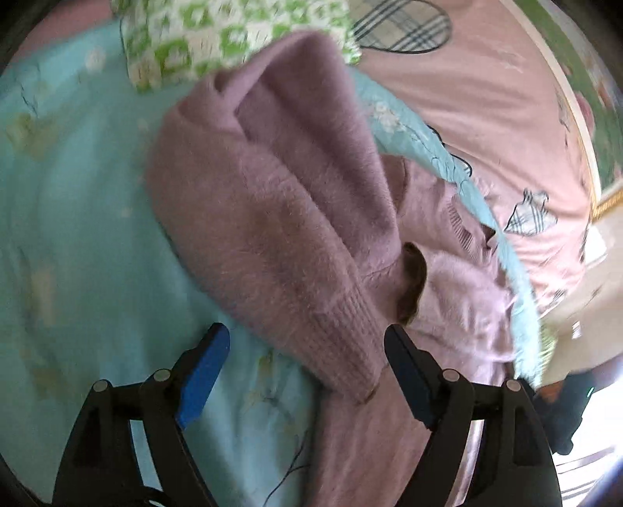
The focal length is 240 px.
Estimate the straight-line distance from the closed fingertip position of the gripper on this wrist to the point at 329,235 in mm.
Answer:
52

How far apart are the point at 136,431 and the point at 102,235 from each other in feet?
0.331

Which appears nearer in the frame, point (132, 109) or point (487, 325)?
point (132, 109)

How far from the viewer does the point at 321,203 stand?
149mm

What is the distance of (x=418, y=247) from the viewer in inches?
7.82

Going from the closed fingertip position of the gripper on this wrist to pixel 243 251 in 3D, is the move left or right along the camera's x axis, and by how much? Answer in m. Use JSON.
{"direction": "left", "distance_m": 0.031}

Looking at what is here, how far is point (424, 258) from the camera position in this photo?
198 millimetres

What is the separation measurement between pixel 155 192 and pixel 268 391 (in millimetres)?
124

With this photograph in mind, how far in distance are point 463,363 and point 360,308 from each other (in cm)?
20.7

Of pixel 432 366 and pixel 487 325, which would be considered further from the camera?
pixel 487 325

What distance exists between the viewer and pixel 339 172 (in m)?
0.145

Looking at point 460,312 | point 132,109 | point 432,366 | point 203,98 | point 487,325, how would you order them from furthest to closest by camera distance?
point 487,325 → point 460,312 → point 132,109 → point 203,98 → point 432,366

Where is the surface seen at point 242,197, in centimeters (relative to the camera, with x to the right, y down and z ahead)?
(-3.3, -3.2, 11.6)

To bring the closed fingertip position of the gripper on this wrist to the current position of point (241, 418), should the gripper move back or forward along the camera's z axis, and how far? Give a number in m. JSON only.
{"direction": "back", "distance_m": 0.029}

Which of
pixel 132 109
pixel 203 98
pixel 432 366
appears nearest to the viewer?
pixel 432 366

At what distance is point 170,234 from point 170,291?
0.098ft

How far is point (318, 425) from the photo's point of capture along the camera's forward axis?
122 millimetres

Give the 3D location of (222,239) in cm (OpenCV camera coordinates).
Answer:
(-4.2, -1.1, 11.3)

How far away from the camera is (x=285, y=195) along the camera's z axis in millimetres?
126

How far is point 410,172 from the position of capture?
259 millimetres

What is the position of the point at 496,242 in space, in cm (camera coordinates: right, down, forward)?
(37.6, -3.8, 36.9)

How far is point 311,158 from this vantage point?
0.469 feet

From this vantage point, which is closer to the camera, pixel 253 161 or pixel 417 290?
pixel 253 161

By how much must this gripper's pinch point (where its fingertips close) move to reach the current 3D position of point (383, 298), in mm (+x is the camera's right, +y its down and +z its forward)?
(57, -7, 41)

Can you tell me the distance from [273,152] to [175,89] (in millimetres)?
138

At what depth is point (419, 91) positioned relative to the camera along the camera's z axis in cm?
32.4
